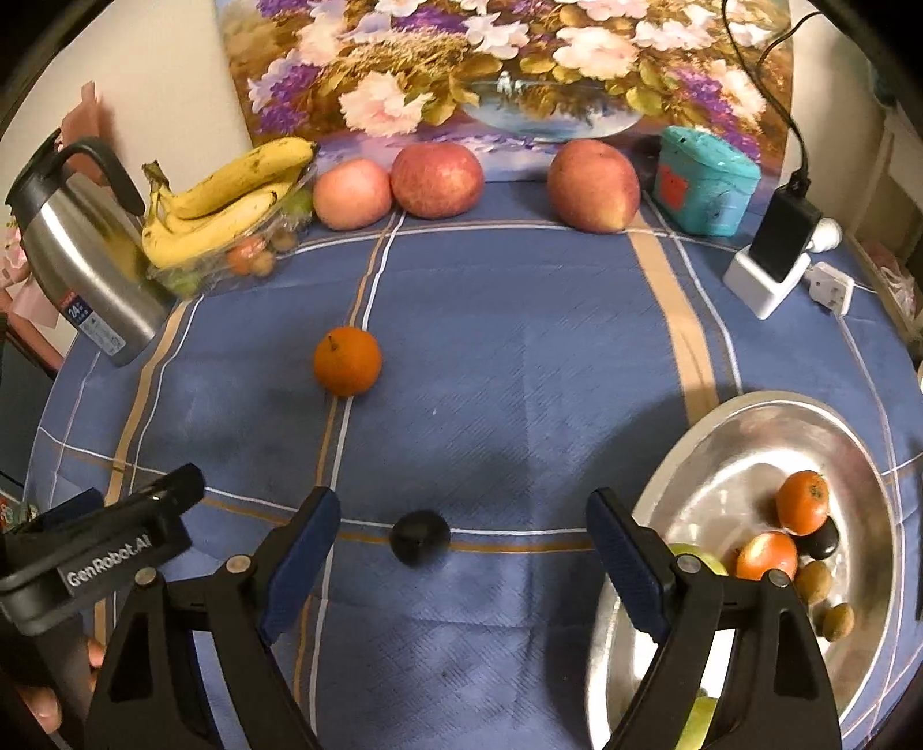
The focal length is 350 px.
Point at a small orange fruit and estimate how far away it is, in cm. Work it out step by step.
Pixel: (347, 355)
Edges: (347, 326), (347, 397)
Size in the image = 397 - 326 = 71 px
Physical size ≈ 3.8 cm
Depth = focal length * physical size / size in the image = 350 * 3.8 / 71 = 18.7 cm
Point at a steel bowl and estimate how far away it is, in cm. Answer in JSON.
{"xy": [713, 488], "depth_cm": 14.3}
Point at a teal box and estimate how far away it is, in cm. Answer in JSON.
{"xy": [706, 180], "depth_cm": 18.8}
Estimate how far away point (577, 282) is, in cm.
21.6
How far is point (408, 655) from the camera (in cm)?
12.8
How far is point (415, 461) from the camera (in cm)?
17.4
